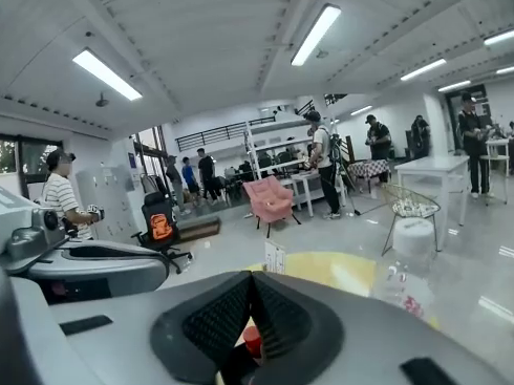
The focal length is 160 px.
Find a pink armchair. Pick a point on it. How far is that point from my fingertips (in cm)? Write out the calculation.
Where the fingertips would meet: pixel (239, 269), depth: about 10.7 cm
Pink armchair: pixel (271, 199), depth: about 277.4 cm
Ahead = object depth - fingertip depth = 277.4 - 10.7 = 266.7 cm
Right of the fingertips: about 38.5 cm
Down from the fingertips: about 2.9 cm
Distance = sqrt(ahead^2 + right^2 + down^2) = sqrt(266.7^2 + 38.5^2 + 2.9^2) = 269.5 cm
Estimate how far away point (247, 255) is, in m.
2.115
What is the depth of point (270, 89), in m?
3.465
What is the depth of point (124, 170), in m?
3.291
